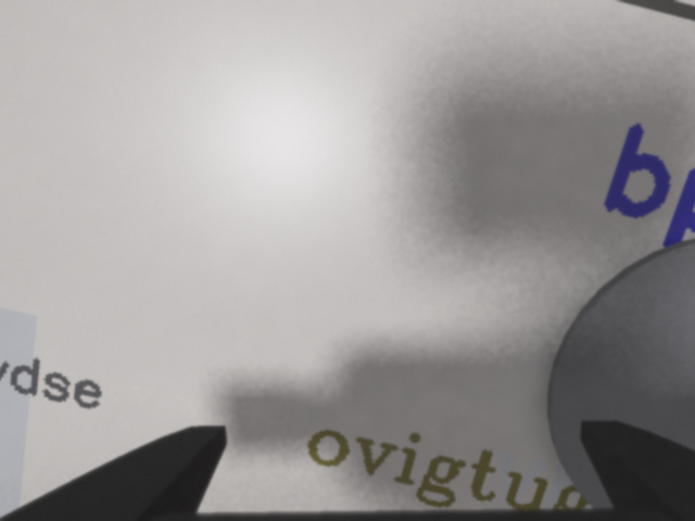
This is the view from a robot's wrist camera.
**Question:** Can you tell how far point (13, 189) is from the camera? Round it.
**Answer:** ~13 cm

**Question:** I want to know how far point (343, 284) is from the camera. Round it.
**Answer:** ~13 cm

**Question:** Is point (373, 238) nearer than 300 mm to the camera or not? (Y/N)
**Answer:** Y

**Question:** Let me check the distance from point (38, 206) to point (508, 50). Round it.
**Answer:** ~12 cm

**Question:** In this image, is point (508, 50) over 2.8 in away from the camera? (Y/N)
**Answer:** Y

